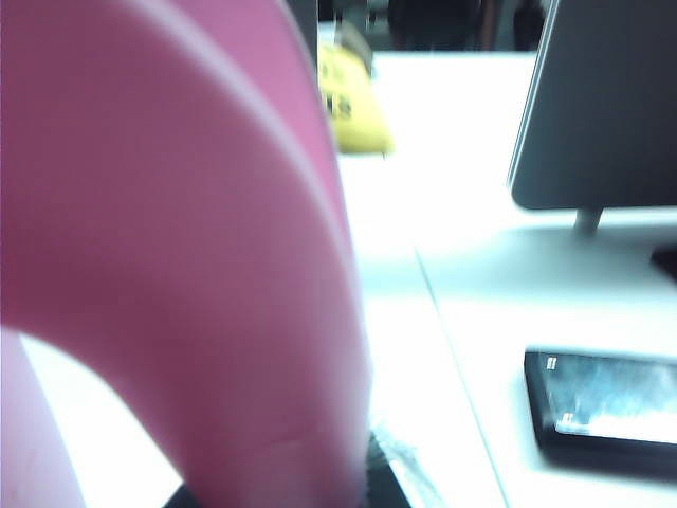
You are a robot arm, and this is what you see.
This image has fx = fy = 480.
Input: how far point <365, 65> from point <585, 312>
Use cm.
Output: 71.1 cm or so.
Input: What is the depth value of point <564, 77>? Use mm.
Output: About 441 mm.
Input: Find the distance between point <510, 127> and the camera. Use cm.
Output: Approximately 82.8 cm.
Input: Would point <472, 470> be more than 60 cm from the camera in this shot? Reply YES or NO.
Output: NO
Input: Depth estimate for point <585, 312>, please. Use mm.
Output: Roughly 441 mm.
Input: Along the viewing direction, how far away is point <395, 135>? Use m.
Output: 0.790 m or so.
